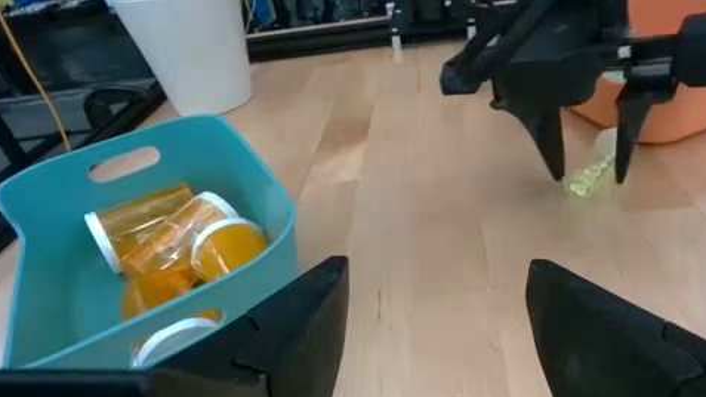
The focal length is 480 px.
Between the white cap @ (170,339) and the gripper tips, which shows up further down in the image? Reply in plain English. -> The white cap @ (170,339) is further down in the image.
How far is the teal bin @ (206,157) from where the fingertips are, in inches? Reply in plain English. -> Around 12.1 inches to the teal bin.
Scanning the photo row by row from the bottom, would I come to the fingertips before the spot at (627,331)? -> No.
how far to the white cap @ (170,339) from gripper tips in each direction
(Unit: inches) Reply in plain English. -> 4.2 inches left, 2.8 inches down and 2.9 inches forward from the fingertips.
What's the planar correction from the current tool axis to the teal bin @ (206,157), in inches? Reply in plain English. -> In the tool frame, pointing the fingers straight at the teal bin @ (206,157) calls for a shift of 6.2 inches left and 1.6 inches down.
